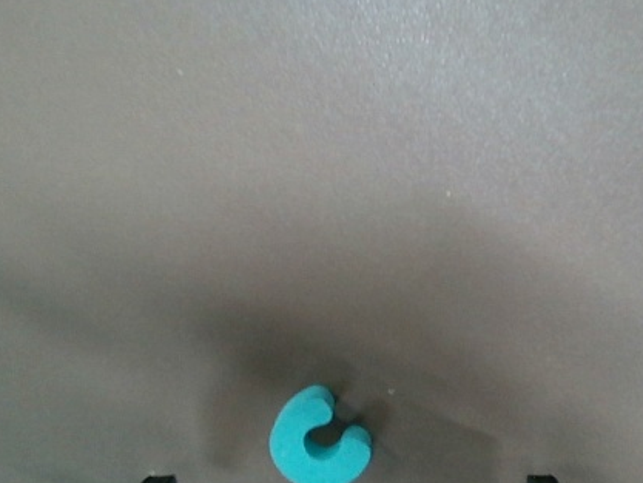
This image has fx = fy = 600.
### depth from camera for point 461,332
14.6 centimeters

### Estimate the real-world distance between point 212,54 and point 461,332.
9.0 centimeters

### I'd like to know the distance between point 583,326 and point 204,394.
9.8 centimeters

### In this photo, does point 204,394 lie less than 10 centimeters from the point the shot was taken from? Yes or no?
No

